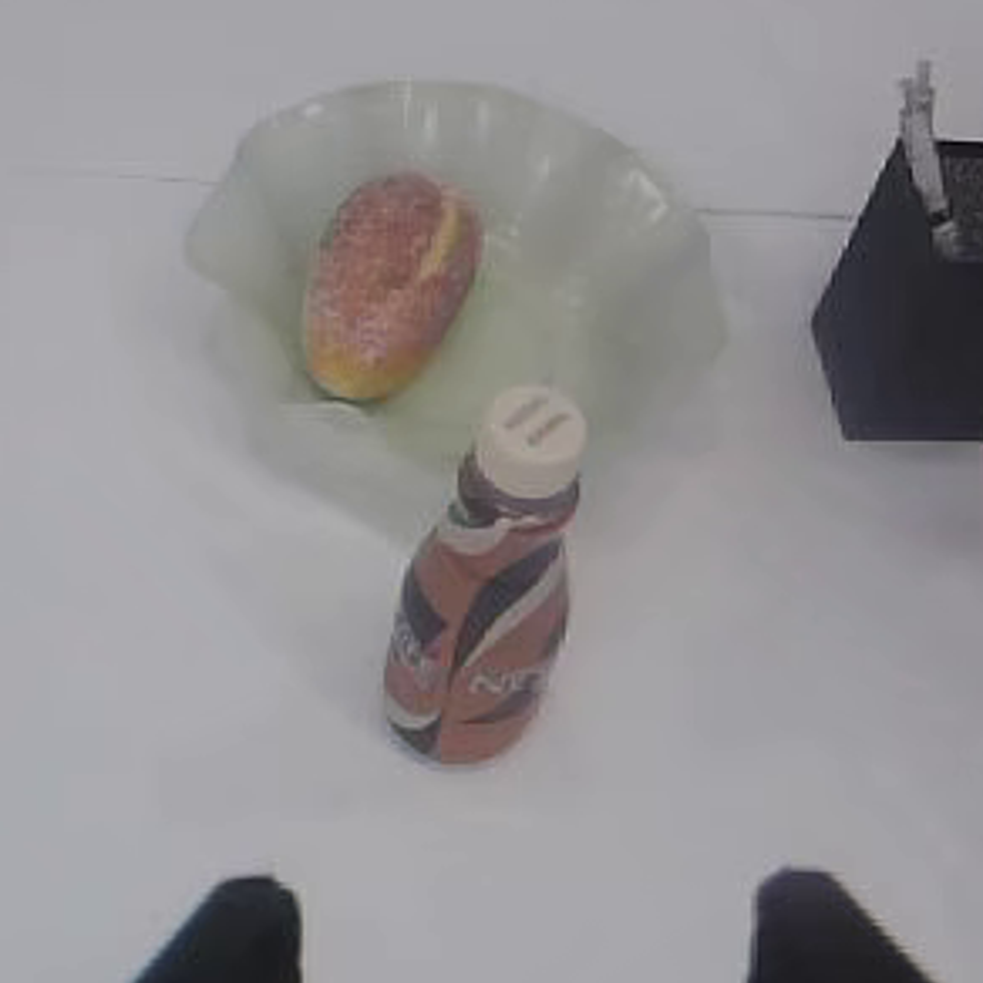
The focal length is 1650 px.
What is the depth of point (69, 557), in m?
0.62
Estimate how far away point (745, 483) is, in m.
0.70
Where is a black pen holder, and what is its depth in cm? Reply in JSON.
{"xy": [934, 341], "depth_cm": 67.1}
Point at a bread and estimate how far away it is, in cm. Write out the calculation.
Location: (395, 274)
Opposite edges: (340, 394), (430, 183)
Span in the image = sqrt((430 - 340)^2 + (394 - 183)^2) = 229 px
True span: about 9.5 cm
Distance = focal length * true span / span in the image = 1650 * 9.5 / 229 = 68.4 cm
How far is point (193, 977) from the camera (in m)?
0.10
